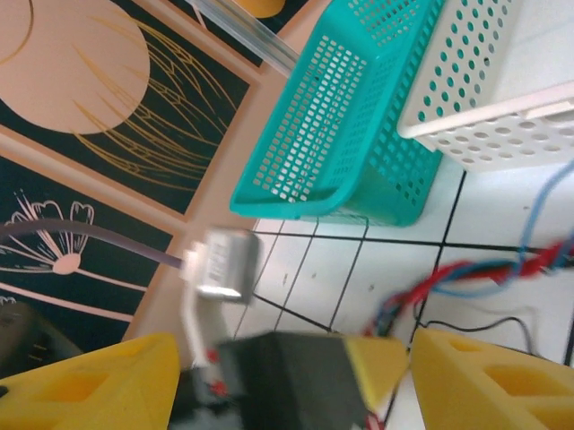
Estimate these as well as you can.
Which side of the fingers is the teal basket at column 329, row 156 on, and how far over?
5.8 cm right or so.
Would the hand remain short of the teal basket at column 329, row 156 following a 100 cm forward move along its axis? Return a boolean.
False
on the wrist cam picture how far up or down is the white basket at column 515, row 48 from where the fingers aim
Jog 6.9 cm up.
In this wrist-cam shot, is the white basket at column 515, row 48 on the left or the right side of the fingers?
The white basket at column 515, row 48? right.
